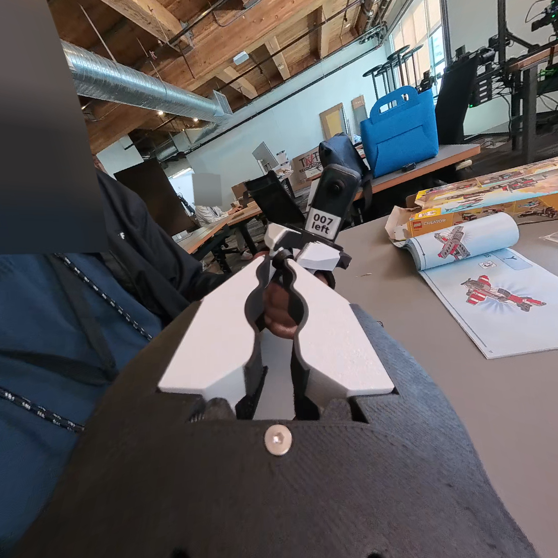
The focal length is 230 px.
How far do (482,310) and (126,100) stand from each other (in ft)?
14.188

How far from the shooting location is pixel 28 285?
0.734 ft

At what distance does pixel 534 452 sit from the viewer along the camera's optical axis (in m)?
0.174

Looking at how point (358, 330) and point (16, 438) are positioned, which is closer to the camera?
point (358, 330)

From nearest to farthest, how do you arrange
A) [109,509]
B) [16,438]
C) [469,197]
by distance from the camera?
[109,509] < [16,438] < [469,197]

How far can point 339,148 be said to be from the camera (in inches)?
42.90

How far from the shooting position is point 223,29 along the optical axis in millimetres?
3711

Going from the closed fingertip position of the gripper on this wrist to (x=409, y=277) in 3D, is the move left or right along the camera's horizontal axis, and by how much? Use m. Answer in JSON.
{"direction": "right", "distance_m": 0.228}

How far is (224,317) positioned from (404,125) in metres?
1.311

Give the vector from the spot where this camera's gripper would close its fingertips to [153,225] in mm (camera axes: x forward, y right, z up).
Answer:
(270, -226, 81)

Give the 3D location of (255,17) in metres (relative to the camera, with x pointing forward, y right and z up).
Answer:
(3.600, -0.369, 4.029)

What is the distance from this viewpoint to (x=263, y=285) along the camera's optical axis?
128 mm

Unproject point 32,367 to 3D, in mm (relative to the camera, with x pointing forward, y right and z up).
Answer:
(204, -215, -77)

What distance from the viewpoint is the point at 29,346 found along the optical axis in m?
0.207

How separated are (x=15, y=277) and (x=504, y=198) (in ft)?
2.245

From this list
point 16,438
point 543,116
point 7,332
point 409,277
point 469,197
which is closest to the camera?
point 16,438

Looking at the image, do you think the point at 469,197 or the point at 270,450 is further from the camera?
the point at 469,197

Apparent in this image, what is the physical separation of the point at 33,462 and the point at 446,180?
151.6cm

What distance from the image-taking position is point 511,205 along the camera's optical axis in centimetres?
39.7

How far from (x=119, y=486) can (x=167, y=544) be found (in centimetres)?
1.4

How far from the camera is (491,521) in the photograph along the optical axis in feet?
0.143

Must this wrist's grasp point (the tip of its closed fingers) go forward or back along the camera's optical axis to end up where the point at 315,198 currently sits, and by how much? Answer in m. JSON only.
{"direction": "forward", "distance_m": 0.128}

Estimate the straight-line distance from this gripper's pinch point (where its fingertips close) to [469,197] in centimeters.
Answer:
51.8

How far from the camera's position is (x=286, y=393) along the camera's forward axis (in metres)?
0.306

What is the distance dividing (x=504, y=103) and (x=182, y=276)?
15.286ft

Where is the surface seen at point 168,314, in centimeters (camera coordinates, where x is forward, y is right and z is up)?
(36.6, -17.2, -5.5)

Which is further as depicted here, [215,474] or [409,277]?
[409,277]
